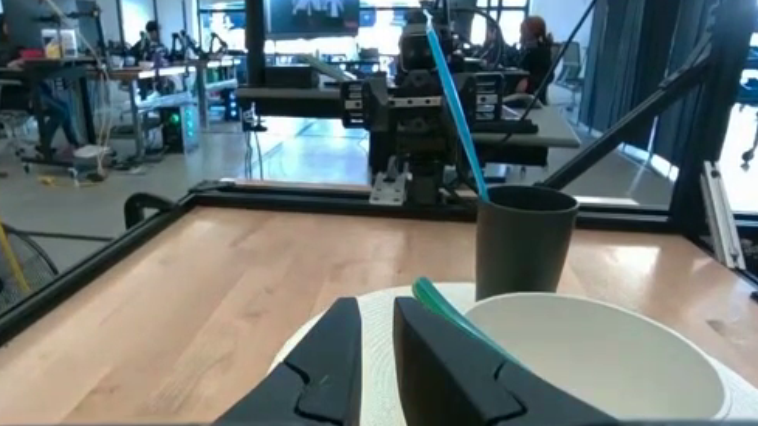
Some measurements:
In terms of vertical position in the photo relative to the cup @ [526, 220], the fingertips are further down.
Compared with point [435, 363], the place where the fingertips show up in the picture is higher.
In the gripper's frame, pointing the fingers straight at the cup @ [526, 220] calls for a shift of 138 mm right and 67 mm down.
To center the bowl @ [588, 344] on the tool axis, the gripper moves 174 mm right and 142 mm down.
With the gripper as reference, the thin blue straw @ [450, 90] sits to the right.
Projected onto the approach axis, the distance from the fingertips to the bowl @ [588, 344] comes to 206 mm.
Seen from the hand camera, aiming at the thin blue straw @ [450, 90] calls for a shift up.
